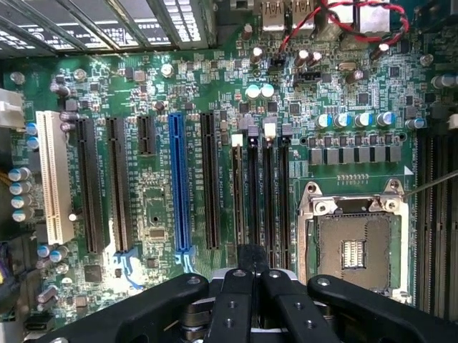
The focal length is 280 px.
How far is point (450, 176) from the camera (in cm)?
15.1
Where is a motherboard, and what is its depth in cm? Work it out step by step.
Pixel: (169, 158)
Edge pixels: (16, 180), (417, 155)
Apparent size = sqrt((417 - 16)^2 + (180 - 155)^2) = 402 px
Physical size ≈ 27.2 cm
Depth = focal length * physical size / apparent size = 280 * 27.2 / 402 = 18.9 cm
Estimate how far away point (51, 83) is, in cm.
17.7
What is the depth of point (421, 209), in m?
0.193
